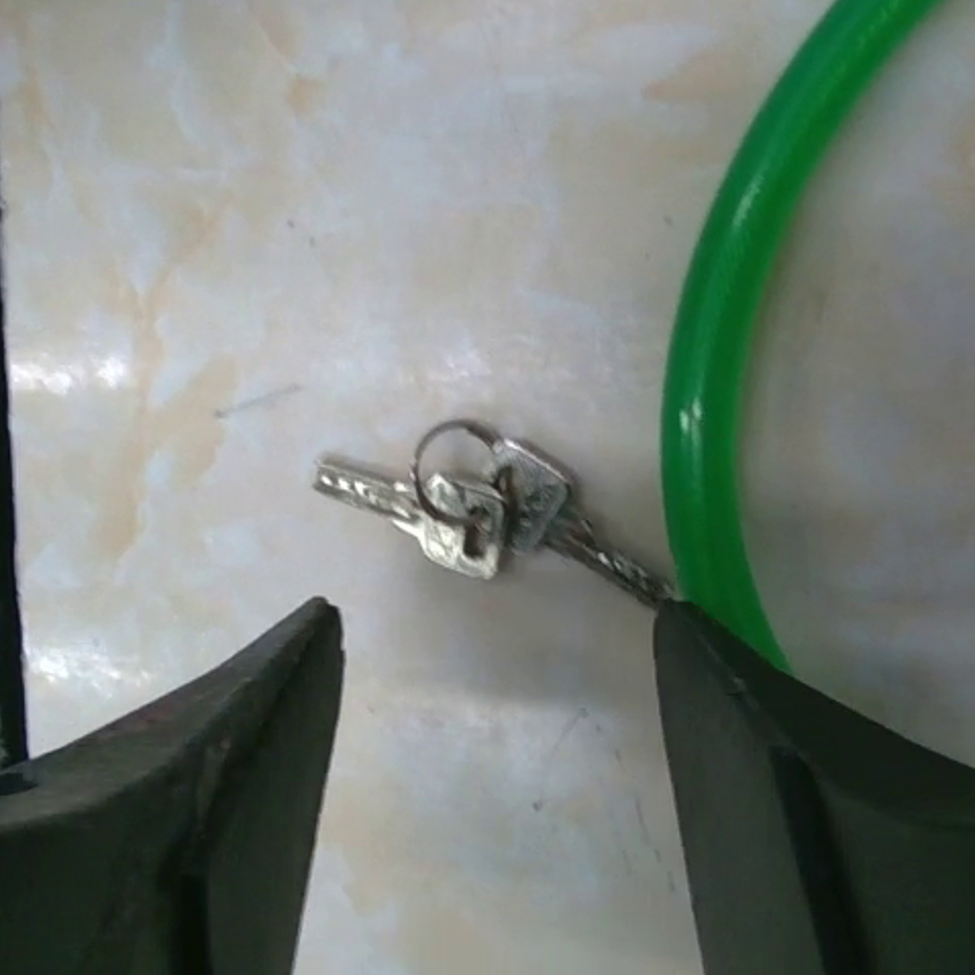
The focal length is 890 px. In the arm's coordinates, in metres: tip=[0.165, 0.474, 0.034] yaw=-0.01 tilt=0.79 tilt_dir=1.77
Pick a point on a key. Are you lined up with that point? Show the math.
Key: pixel (466, 547)
Where the gripper would land if lowered vertically: (526, 593)
Offset right in the image: about -0.011 m
Offset up in the image: about 0.009 m
Image right, in the arm's axes = (cos(yaw), sin(yaw)) = (cos(-0.01), sin(-0.01)) = (1.000, -0.010)
Image up, in the arm's axes = (-sin(yaw), cos(yaw)) = (0.010, 1.000)
Move = offset right * image right + offset up * image up = -0.011 * (1.000, -0.010) + 0.009 * (0.010, 1.000) = (-0.011, 0.009) m
Target = tip + move = (0.165, 0.474) + (-0.011, 0.009) = (0.154, 0.483) m
Distance to move = sqrt((-0.011)^2 + 0.009^2) = 0.014 m
Lined up (within 0.02 m)? 0.014 < 0.02, so yes
